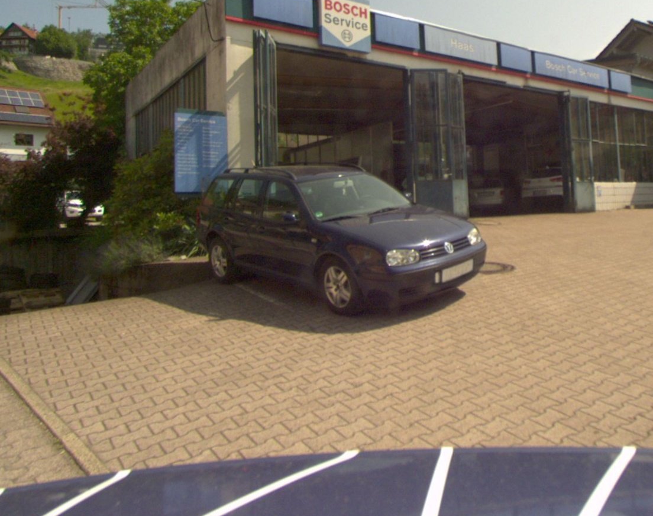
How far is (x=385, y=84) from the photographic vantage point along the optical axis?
15.9 m

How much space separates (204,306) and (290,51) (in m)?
6.08

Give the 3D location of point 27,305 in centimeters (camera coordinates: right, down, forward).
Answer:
(-774, 112, 1711)

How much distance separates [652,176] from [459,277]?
18190mm

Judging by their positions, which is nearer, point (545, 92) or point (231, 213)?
point (231, 213)

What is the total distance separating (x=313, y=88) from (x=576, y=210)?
856 centimetres

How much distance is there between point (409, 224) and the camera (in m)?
6.07

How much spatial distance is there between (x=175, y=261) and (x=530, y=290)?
20.9ft

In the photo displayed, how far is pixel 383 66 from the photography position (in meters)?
12.0

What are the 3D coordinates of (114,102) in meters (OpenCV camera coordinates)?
(-16.00, -12.36, 45.52)

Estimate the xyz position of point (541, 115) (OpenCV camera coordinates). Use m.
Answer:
(8.40, -5.50, 19.40)

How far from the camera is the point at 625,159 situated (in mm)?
20301

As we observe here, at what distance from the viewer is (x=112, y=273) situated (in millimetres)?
9822

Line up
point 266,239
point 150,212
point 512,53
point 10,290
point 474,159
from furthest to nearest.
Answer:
1. point 474,159
2. point 10,290
3. point 512,53
4. point 150,212
5. point 266,239

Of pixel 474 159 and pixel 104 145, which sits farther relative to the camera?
pixel 474 159

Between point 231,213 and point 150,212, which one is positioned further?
point 150,212

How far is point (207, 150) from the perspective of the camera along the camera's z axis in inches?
408

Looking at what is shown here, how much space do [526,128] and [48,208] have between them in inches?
686

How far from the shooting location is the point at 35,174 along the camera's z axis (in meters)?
17.2

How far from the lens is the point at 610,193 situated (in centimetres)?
1627

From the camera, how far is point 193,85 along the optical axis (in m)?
12.7

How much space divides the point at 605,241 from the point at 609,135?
39.2ft

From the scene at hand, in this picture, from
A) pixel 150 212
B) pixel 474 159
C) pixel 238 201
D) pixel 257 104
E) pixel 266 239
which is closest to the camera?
pixel 266 239
